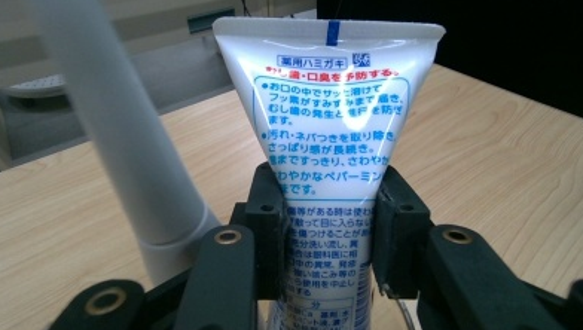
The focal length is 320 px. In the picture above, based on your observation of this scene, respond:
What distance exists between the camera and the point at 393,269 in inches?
3.12

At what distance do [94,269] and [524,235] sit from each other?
0.322 meters

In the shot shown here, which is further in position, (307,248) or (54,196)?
(54,196)

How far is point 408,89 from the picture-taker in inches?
3.64

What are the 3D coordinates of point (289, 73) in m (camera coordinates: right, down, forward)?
(-0.001, -0.026, 0.091)

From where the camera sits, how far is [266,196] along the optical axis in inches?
3.24

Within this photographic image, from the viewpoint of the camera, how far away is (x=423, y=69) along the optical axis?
96 millimetres

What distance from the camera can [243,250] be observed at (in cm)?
6.7

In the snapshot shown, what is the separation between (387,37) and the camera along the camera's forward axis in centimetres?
9.5

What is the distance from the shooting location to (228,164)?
1.028 feet

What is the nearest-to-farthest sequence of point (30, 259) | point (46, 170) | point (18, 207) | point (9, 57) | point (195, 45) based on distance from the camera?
point (30, 259) < point (18, 207) < point (46, 170) < point (9, 57) < point (195, 45)

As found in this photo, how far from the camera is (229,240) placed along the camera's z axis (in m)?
0.072

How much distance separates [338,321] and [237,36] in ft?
0.277

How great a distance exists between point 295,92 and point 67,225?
10.18 inches

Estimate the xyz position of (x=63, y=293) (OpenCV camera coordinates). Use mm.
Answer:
(-155, 87, 215)

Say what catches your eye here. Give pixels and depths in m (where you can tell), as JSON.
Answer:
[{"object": "white toothbrush handle", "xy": [113, 138]}, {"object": "toothpaste tube", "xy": [329, 149], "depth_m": 0.087}]

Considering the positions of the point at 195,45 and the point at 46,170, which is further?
the point at 195,45

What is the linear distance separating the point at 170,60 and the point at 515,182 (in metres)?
2.041
